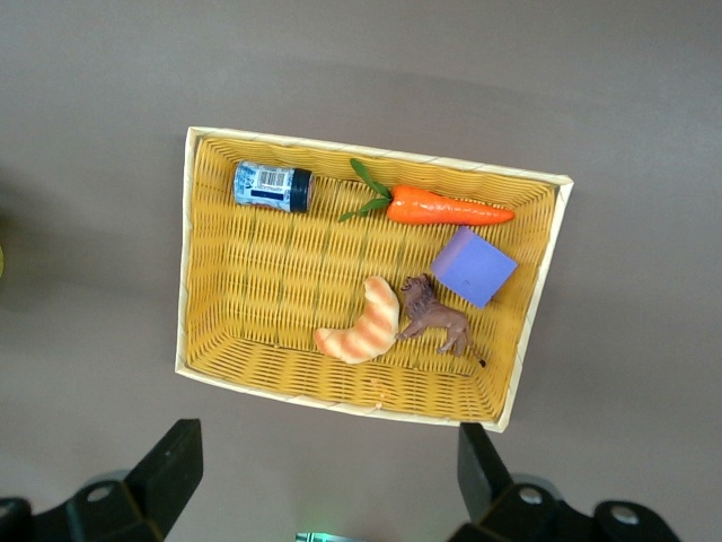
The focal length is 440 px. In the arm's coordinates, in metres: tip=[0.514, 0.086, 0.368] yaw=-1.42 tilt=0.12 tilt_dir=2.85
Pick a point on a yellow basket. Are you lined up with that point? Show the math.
Yellow basket: pixel (269, 276)
Going straight down, the gripper lands at: (367, 254)
Gap right in the picture ≈ -0.119 m
Gap up in the picture ≈ -0.026 m
Picture right, in the arm's axes = (cos(yaw), sin(yaw)) = (cos(-1.42), sin(-1.42)) = (0.150, -0.989)
Picture up, in the arm's axes = (-sin(yaw), cos(yaw)) = (0.989, 0.150)
Move = gap right * picture right + gap up * picture up = -0.119 * (0.150, -0.989) + (-0.026) * (0.989, 0.150) = (-0.044, 0.114) m
New position = tip + move = (0.514, 0.086) + (-0.044, 0.114) = (0.470, 0.200) m
Length of the move = sqrt((-0.044)^2 + 0.114^2) = 0.122 m
Lined up (within 0.02 m)? 0.122 >= 0.02, so no
